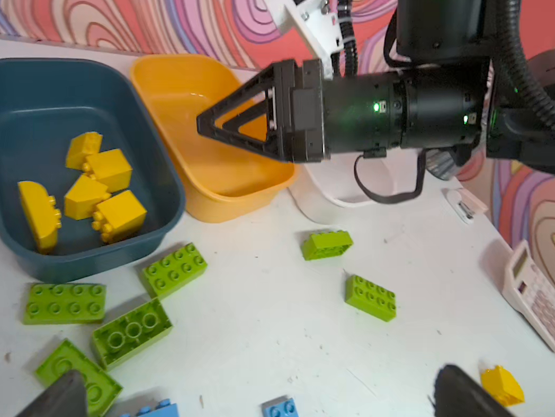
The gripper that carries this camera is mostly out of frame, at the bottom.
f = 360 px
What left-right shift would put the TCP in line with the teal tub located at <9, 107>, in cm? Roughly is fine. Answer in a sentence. The left-right offset of the teal tub located at <9, 107> with respect to the end effector is 28 cm to the left.
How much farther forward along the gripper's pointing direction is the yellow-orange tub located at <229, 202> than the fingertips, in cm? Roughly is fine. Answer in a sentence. Moving straight along its axis, the tool tip reaches the level of the yellow-orange tub located at <229, 202> after 28 cm.
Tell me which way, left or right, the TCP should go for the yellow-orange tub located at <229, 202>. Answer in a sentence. For alignment with the yellow-orange tub located at <229, 202>, the direction of travel is left.
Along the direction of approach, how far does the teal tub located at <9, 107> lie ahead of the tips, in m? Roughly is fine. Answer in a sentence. The teal tub located at <9, 107> lies ahead of the gripper tips, along the gripper axis, by 0.35 m.
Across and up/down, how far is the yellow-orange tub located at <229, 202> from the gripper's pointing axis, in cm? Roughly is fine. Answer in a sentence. The alignment correction needed for the yellow-orange tub located at <229, 202> in the tool frame is 3 cm to the left and 10 cm down.
